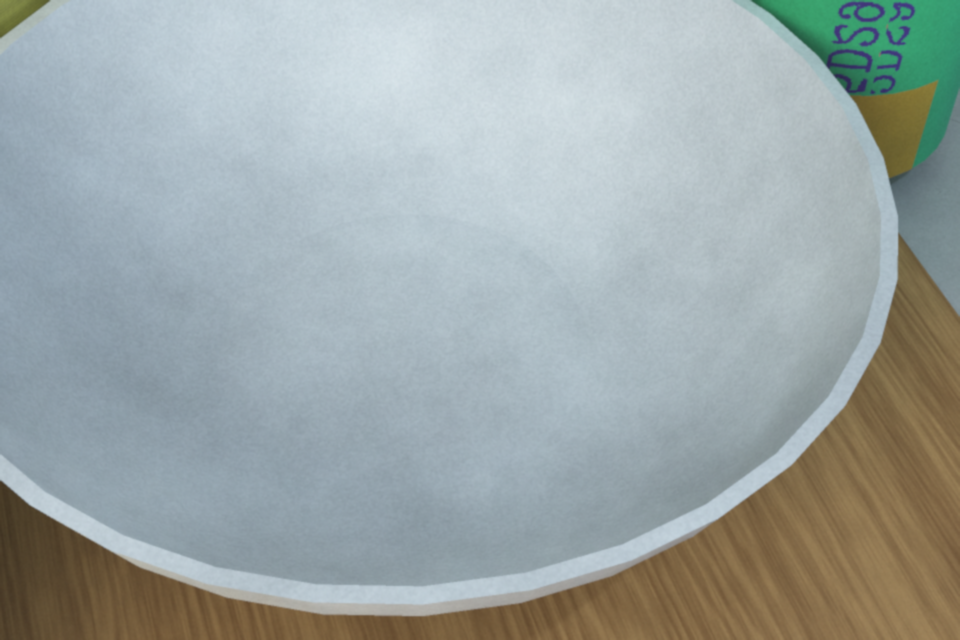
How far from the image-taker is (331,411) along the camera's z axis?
0.298m

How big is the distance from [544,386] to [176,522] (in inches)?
3.13

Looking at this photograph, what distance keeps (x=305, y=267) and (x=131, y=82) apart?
5.4cm

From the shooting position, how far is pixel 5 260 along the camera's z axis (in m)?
0.291

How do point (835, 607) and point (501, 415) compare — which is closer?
point (835, 607)

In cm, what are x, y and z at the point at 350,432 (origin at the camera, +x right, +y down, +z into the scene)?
(-2.5, 2.2, 29.5)

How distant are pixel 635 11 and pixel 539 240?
5.4 cm

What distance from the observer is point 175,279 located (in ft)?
1.044

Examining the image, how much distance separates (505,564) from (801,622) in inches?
2.21

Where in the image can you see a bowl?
(423, 285)

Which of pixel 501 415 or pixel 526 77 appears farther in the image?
pixel 526 77

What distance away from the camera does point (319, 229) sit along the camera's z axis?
33.2cm

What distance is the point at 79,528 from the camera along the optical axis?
0.225 m

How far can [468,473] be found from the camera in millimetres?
289

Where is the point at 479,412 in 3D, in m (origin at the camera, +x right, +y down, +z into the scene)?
(0.000, 0.018, 0.298)

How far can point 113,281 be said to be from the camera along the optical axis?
30.9cm

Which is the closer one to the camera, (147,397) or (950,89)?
(147,397)

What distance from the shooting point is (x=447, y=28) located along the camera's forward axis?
0.344m
